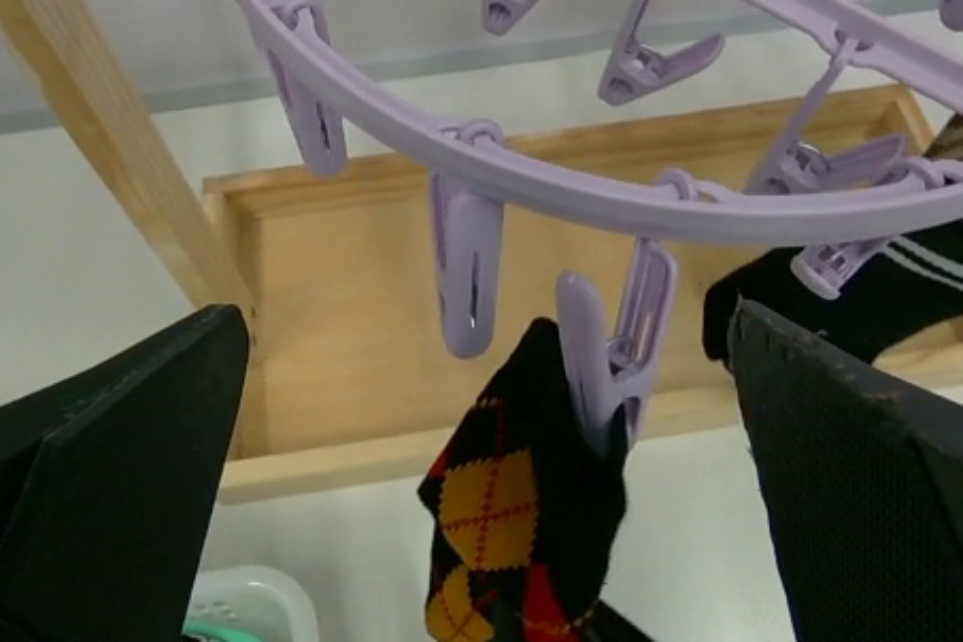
Question: fingertips to the sock near <521, 502> under 20 centimetres? Return a boolean.
Answer: true

